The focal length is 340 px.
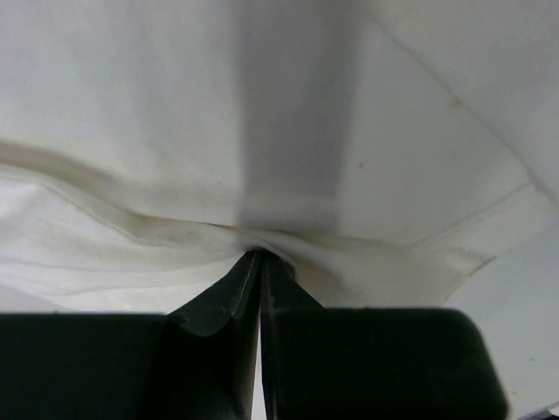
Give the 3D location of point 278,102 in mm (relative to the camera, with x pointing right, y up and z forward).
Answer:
(1, 33, 101)

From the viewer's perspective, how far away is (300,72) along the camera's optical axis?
9.3 centimetres

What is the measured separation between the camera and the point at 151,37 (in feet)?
0.306

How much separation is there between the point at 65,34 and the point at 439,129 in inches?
4.41

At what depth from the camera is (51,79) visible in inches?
4.23

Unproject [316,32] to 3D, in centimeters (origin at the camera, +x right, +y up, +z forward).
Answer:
(1.0, 4.6, 8.6)

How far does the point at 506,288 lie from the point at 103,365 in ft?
0.518

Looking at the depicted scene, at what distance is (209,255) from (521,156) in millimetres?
118

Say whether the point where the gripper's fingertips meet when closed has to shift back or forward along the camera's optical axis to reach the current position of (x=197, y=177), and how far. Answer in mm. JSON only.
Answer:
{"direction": "back", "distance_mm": 25}

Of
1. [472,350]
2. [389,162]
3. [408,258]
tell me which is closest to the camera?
[472,350]

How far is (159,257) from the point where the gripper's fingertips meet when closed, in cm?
4.7

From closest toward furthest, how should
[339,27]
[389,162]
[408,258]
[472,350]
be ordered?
[472,350] < [339,27] < [389,162] < [408,258]

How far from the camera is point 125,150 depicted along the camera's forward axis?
0.401 ft

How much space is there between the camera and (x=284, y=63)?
0.303 ft

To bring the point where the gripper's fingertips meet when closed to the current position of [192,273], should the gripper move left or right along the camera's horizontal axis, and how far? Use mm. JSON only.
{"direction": "left", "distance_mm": 33}

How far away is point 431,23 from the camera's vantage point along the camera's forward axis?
3.12 inches

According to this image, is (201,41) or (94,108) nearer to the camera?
(201,41)

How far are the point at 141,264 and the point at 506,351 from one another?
0.190 meters

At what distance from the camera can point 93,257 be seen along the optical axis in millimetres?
162

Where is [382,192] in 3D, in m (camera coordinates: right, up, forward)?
(0.036, 0.008, 0.117)

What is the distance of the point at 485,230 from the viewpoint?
0.121m

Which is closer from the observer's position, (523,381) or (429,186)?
(429,186)

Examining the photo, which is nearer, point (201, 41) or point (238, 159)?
point (201, 41)

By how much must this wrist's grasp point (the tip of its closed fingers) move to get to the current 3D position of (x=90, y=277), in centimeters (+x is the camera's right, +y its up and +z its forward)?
(-9.1, -1.6, 2.7)

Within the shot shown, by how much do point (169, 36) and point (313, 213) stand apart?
2.88 inches

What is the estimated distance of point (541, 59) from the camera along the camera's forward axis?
81 mm
